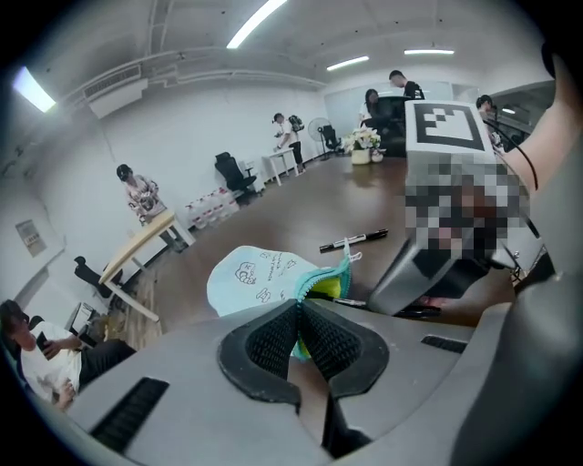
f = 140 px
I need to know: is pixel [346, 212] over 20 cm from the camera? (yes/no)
Yes.
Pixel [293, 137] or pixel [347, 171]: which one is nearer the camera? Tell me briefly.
Closer: pixel [347, 171]
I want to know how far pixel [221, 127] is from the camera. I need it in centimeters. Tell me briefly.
243.6 cm or so.
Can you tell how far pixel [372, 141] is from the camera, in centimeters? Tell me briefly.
About 62.5 cm.
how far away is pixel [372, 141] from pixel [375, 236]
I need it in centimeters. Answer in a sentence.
They're about 68.2 cm apart.
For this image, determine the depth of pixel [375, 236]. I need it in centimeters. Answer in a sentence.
I'd say 25.1 cm.
